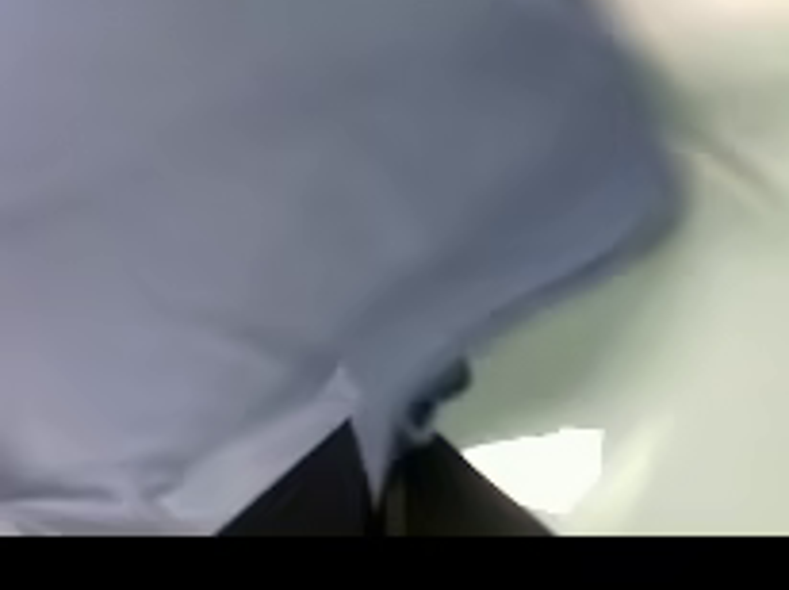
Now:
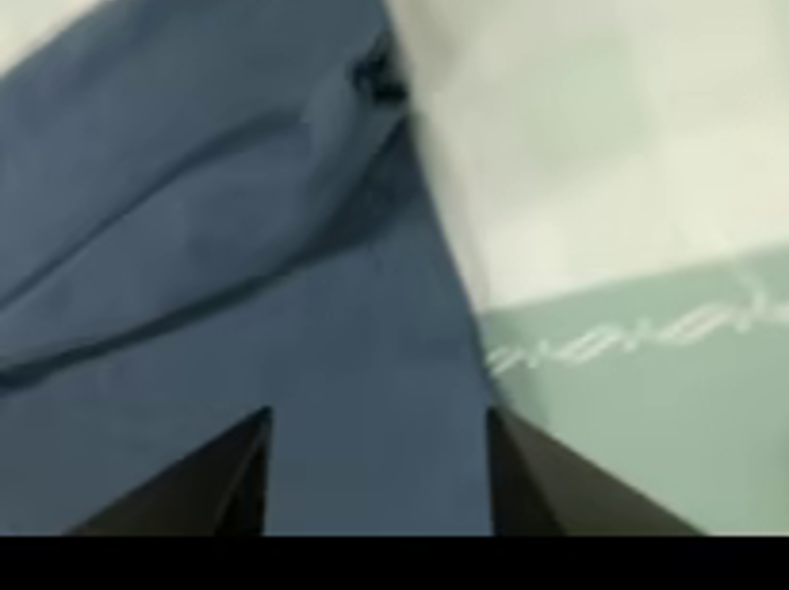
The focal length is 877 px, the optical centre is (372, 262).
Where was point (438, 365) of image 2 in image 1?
[562, 204]
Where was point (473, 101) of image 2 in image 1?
out of view
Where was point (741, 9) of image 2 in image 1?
out of view
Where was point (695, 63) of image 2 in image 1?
out of view
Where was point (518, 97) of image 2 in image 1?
out of view
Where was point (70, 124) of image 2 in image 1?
out of view
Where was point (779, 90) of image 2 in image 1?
out of view
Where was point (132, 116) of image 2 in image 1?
out of view
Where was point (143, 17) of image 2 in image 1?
out of view
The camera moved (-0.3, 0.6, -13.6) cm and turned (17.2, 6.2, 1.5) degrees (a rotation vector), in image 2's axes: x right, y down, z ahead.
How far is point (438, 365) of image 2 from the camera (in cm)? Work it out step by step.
Same point in image 1: (562, 204)
Lens distortion: small
Without the rotation = (562, 204) rotated by (-17.2, -6.2, -1.5) degrees = (469, 466)
Disparity in y = 466 - 365 = 101 px
Pixels from centre = 466 - 262 = 204 px
Depth = (focal length * move down - pixels from centre * move ahead) / disparity = (877 * 0.6 - 204 * (-13.6)) / 101 = (526.2 - (-2774.4)) / 101 = 3300.6 / 101 = 32.7 cm
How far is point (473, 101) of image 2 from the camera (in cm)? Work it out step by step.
Same point in image 1: out of view, so can't triangulate
Depth by eye ~ 30.1 cm
